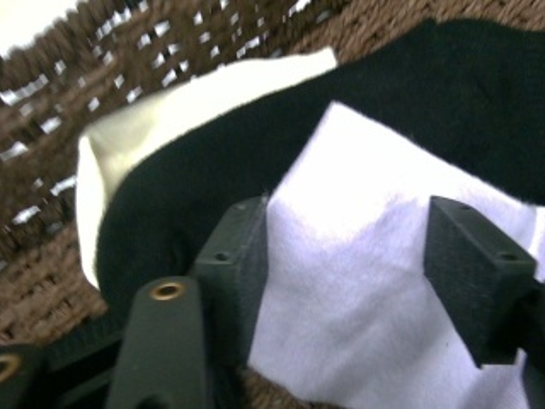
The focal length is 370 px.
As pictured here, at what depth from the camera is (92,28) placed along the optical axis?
11.6 centimetres

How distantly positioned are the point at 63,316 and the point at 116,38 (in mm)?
106

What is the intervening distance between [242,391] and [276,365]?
1.13 inches

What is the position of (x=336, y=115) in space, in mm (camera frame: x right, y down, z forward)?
(18, -25, 104)

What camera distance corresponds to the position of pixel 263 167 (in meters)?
0.12

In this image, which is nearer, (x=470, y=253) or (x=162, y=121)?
(x=470, y=253)

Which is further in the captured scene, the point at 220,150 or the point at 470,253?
the point at 220,150

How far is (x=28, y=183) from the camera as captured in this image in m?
0.14

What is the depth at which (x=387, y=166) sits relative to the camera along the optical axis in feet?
0.30

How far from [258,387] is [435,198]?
0.08 m

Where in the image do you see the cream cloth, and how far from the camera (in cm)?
(167, 120), 13.9 cm

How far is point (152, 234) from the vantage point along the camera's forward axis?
12.9cm

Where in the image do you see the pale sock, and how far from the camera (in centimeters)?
(356, 339), 9.7 centimeters

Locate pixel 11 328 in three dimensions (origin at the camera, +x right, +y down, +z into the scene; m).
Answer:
(-0.102, 0.049, 0.156)

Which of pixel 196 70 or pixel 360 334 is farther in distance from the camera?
pixel 196 70

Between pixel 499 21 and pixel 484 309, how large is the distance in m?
0.14

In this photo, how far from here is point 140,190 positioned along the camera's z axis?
0.434 ft

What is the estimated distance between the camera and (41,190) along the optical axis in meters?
0.15

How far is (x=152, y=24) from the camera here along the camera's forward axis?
12.4cm

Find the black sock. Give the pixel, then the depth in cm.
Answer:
(501, 109), 12.2 cm
